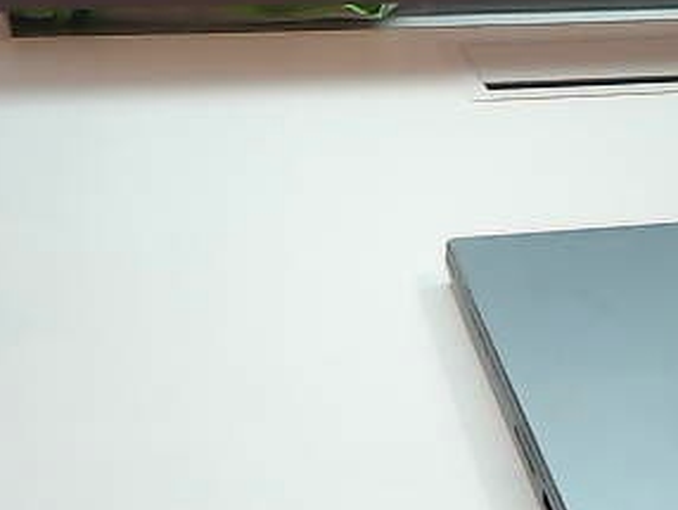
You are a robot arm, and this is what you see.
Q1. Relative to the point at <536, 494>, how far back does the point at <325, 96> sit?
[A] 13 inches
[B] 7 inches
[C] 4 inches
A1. A

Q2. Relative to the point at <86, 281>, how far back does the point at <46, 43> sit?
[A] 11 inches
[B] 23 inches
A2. A

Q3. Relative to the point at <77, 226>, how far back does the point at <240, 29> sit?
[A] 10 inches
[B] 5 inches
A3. A

